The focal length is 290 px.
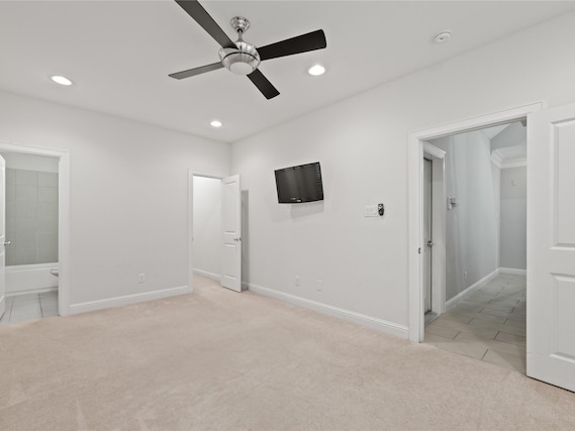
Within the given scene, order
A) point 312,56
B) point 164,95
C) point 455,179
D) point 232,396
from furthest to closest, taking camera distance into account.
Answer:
point 455,179
point 164,95
point 312,56
point 232,396

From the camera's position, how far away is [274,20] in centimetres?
219

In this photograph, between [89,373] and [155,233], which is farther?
[155,233]

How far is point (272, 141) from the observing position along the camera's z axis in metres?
4.68

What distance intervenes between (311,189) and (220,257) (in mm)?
2550

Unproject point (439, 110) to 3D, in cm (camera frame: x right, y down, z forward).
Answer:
(147, -102, 283)

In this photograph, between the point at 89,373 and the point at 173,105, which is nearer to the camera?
the point at 89,373

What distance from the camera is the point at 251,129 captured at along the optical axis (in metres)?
4.80

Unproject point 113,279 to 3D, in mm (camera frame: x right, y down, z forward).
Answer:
(-2499, 913, 4105)

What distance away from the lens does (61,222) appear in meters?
3.74

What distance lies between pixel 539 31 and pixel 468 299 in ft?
12.0

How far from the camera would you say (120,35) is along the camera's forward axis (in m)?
2.37

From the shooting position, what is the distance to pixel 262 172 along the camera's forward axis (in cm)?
488

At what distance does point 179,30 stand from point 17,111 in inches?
104

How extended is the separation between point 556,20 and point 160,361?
4.22 meters

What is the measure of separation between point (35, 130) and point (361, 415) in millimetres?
4648

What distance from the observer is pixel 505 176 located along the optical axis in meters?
7.06

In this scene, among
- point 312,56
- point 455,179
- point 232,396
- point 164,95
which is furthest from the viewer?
point 455,179

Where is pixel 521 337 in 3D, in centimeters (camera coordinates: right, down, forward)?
(244, 127, 304)

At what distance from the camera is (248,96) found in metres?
3.54

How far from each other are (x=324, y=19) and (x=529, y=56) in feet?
5.47

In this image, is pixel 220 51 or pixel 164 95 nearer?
pixel 220 51

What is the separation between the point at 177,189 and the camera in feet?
15.7
